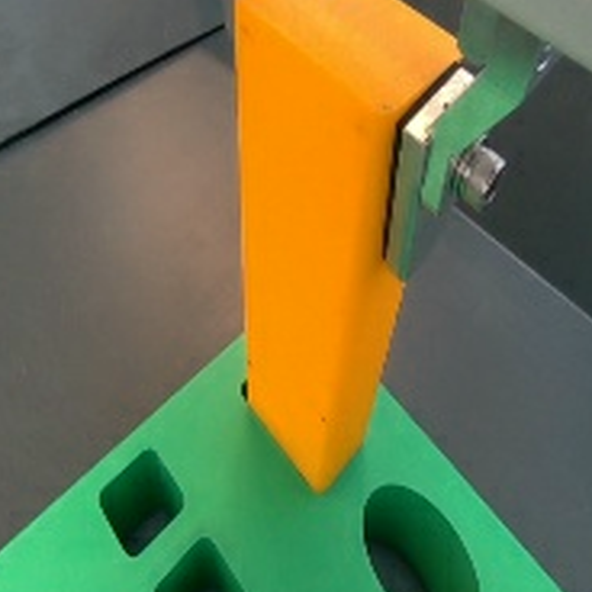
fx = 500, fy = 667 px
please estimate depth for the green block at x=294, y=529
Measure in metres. about 0.210m
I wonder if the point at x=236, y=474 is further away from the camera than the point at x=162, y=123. nope
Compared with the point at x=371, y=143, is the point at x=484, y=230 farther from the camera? yep
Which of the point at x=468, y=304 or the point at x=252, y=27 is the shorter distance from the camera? the point at x=252, y=27
